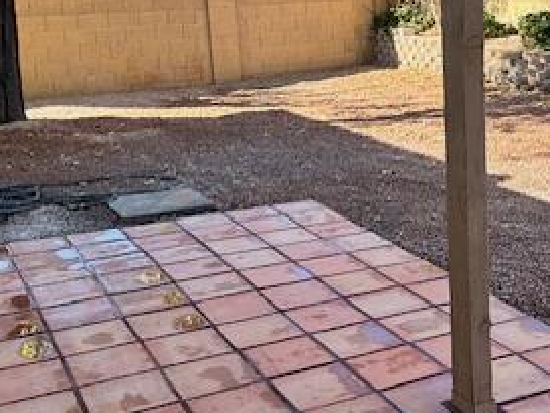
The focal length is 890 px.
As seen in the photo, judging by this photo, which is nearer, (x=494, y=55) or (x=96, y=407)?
(x=96, y=407)

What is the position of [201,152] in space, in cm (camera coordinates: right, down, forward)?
(-62, -47, 786)

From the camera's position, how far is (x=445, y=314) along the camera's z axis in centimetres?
336

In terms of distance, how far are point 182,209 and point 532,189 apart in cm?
238

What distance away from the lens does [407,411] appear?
2.66m

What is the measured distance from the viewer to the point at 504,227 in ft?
16.9

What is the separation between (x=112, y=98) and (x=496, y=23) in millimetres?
5187

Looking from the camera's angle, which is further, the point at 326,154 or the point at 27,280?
the point at 326,154

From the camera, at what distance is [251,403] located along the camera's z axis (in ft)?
9.23

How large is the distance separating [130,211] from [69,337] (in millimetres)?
2262

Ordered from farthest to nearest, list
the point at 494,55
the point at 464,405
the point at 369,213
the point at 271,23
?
the point at 271,23 → the point at 494,55 → the point at 369,213 → the point at 464,405

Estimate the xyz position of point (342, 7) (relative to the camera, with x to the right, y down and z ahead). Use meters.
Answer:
(1.04, -3.08, 13.60)

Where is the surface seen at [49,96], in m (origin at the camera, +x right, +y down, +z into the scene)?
(-2.88, -1.45, 12.11)

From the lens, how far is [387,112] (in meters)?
9.60

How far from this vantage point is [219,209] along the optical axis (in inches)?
230

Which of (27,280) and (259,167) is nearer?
(27,280)

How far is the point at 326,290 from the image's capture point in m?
3.73

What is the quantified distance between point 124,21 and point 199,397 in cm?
1006

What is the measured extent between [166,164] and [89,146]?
1190 millimetres

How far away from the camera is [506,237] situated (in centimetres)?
494

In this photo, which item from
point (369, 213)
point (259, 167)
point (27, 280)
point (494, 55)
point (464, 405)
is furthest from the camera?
point (494, 55)

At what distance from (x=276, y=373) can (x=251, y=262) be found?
1.23 m

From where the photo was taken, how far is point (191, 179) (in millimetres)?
6839
